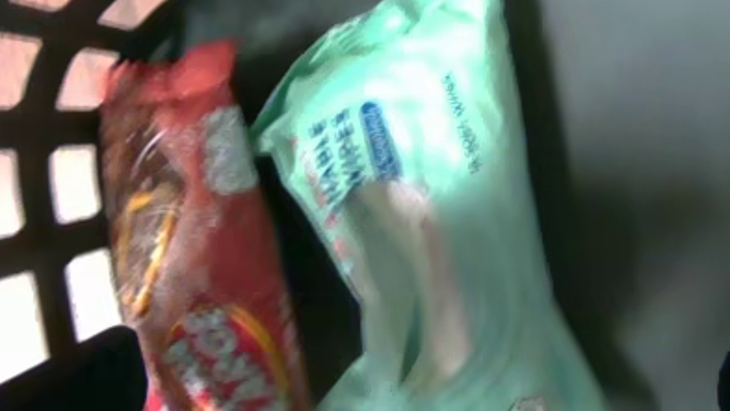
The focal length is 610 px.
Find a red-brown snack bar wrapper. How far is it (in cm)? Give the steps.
Pixel: (197, 274)
Edges: (119, 295), (277, 260)
Span in the image = √((277 − 119)² + (295 − 260)²) = 162 px
Physical span ≈ 3.5 cm
Distance = focal length × physical span / span in the image = 610 × 3.5 / 162 = 13.2 cm
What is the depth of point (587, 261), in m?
0.159
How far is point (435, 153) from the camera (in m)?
0.133
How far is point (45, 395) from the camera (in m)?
0.076
